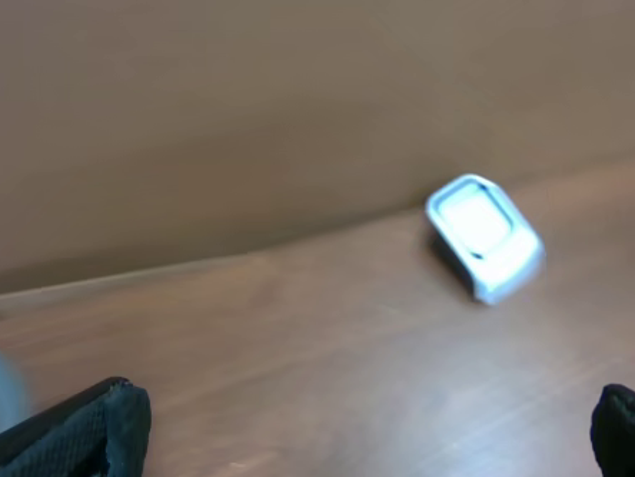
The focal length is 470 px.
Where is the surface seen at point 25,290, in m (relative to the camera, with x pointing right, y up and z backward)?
(-0.391, -0.069, -0.662)

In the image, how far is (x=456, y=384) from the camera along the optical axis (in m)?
0.507

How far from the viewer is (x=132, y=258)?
64.2 centimetres

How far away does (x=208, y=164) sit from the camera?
52.4 cm

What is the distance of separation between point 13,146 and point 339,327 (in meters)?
0.383

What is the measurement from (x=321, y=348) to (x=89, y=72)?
1.200 ft

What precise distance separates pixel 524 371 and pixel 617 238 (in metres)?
0.229

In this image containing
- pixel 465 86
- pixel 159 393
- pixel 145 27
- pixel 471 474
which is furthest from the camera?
pixel 159 393

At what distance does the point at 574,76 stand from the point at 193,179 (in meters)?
0.448

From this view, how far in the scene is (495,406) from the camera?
0.488 m

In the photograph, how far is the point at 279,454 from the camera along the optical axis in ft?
1.639

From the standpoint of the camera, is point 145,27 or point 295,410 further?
point 295,410

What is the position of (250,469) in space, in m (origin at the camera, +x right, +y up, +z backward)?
(-0.069, -0.243, -0.497)

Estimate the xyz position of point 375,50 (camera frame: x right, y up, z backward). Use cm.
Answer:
(5.5, 17.7, -43.6)

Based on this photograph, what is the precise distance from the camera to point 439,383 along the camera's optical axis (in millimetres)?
511

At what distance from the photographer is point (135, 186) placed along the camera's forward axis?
537 millimetres

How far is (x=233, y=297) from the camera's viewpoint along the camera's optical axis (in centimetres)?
61.2

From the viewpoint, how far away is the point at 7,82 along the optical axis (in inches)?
16.32

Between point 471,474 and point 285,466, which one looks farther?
point 285,466

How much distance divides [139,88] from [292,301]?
0.977ft

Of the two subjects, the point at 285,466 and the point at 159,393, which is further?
the point at 159,393

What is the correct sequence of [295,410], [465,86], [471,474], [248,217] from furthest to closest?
[248,217], [295,410], [465,86], [471,474]

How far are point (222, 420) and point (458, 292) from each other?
31.4cm
